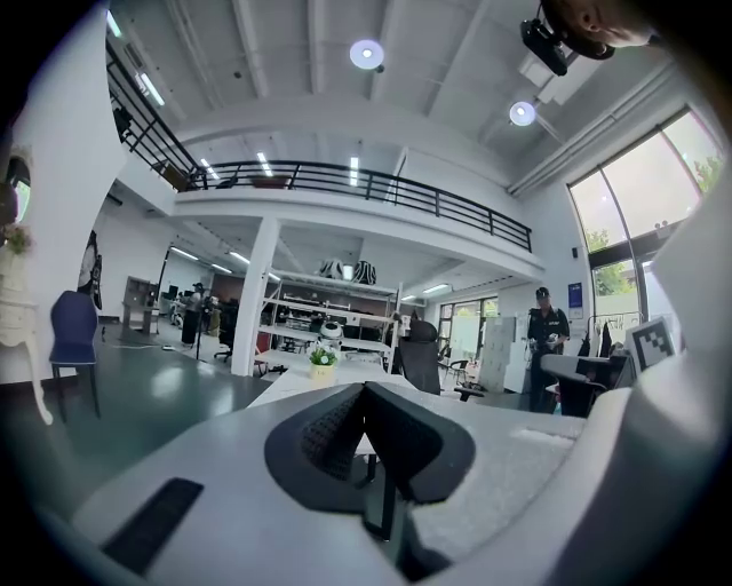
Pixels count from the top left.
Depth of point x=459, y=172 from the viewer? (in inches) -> Roughly 122.5 inches from the viewpoint.
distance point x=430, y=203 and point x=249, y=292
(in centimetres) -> ~320.1 centimetres
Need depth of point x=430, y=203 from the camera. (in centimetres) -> 271.5 centimetres or so.
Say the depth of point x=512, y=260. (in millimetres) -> Looks like 2563 millimetres.
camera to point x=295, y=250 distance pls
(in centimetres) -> That's 410.2 centimetres.
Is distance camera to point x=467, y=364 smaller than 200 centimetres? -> No.
